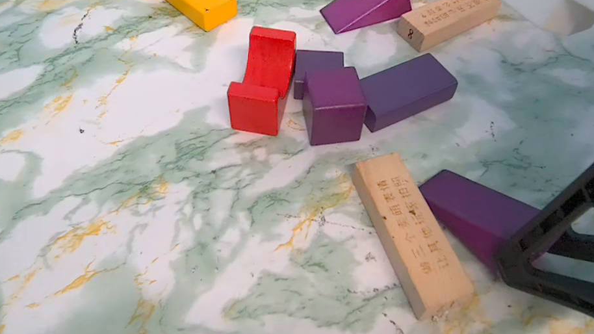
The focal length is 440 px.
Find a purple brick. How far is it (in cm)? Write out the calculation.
Pixel: (414, 86)
Edge pixels: (395, 66), (416, 114)
Apparent size = √((416 − 395)² + (114 − 66)²) = 52 px
Physical size ≈ 3.1 cm
Depth = focal length × physical size ÷ apparent size = 440 × 3.1 ÷ 52 = 26.2 cm
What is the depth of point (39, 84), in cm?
28.2
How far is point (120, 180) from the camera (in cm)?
23.9
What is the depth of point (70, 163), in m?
0.246
